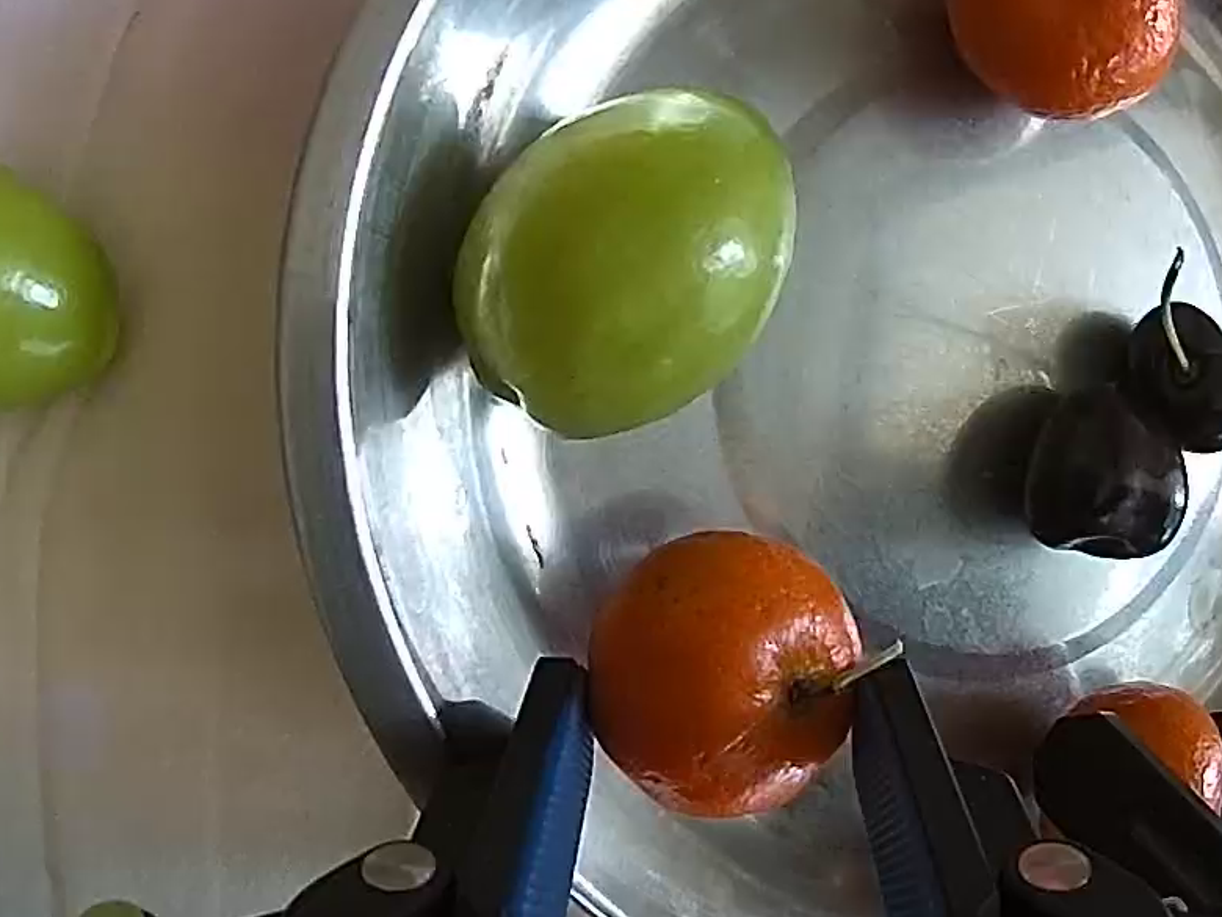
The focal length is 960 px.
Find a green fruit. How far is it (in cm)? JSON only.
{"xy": [625, 260], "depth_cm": 11.2}
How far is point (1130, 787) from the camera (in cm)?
12.7
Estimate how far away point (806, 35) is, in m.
0.151
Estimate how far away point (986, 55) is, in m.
0.144
